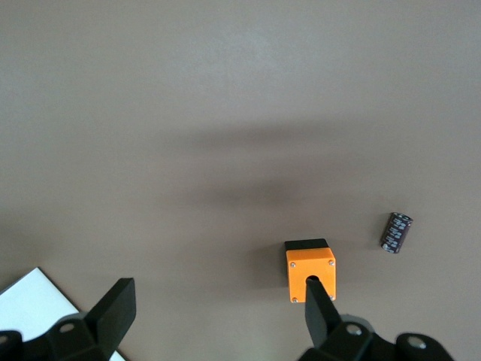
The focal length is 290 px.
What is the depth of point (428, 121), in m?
0.44
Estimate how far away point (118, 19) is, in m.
0.41
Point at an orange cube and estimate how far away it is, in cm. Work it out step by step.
Position in the image: (310, 273)
Opposite edges: (287, 272), (336, 268)
Size in pixels = √((336 − 287)² + (272 − 268)²) = 49 px
Real size ≈ 7.5 cm
Depth = focal length × real size ÷ size in pixels = 290 × 7.5 ÷ 49 = 44.4 cm
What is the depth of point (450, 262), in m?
0.51
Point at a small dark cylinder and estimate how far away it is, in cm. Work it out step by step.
Position in the image: (396, 232)
Opposite edges: (386, 251), (403, 213)
Size in pixels = √((403 − 386)² + (251 − 213)²) = 42 px
Real size ≈ 6.8 cm
Depth = focal length × real size ÷ size in pixels = 290 × 6.8 ÷ 42 = 47.0 cm
